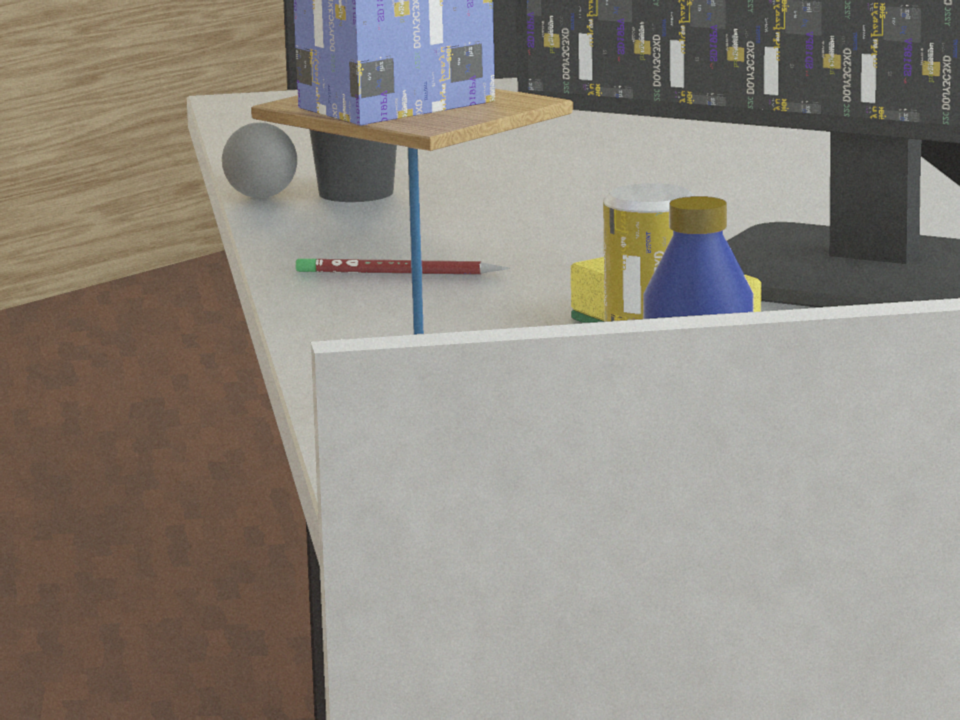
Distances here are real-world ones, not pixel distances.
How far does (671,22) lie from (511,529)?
0.660 m

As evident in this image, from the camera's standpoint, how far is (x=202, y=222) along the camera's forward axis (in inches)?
212.60

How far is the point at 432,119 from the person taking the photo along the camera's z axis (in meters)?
1.742

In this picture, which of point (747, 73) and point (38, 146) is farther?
point (38, 146)

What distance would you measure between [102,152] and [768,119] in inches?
126.86

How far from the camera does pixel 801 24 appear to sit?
2068mm

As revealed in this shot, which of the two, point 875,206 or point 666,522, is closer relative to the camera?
point 666,522

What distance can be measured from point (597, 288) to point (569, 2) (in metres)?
0.254

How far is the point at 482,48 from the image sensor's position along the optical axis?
5.803ft

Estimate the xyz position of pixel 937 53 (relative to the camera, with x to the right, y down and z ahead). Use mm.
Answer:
(296, -198, 2029)

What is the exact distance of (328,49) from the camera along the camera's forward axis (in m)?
1.742

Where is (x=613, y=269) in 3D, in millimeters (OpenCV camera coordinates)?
(75, -51, 1774)

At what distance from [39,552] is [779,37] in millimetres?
2120

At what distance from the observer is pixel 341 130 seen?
174.4cm

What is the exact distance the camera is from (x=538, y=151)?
97.75 inches

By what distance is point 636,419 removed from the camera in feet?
5.034

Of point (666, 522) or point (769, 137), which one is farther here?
point (769, 137)

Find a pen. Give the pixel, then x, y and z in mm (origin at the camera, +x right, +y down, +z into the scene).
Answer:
(394, 266), at (-58, -64, 2133)
